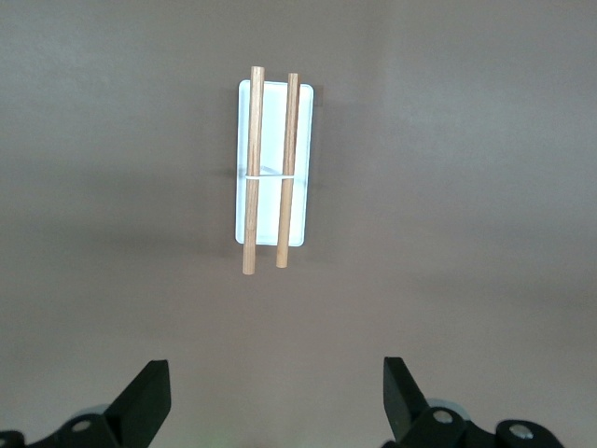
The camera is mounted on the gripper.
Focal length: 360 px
<question>what is distance of the spot at 194,203 to the camera</question>
<answer>0.552 meters.</answer>
<question>Length of the straight line joining the spot at 495,80 and the spot at 194,203?</question>
<answer>0.487 meters.</answer>
<question>For the log: distance between the spot at 343,407 and the spot at 20,224?</question>
<answer>0.611 meters.</answer>
<question>i need the depth for the spot at 204,209</question>
<answer>0.555 meters.</answer>
<question>What's the distance from my viewpoint to the spot at 20,224?</question>
<answer>0.546 meters.</answer>
<question>the depth at the spot at 264,240?</question>
<answer>0.562 meters.</answer>
<question>So how far away from us is the spot at 495,80 in this picture?</question>
<answer>0.531 meters.</answer>
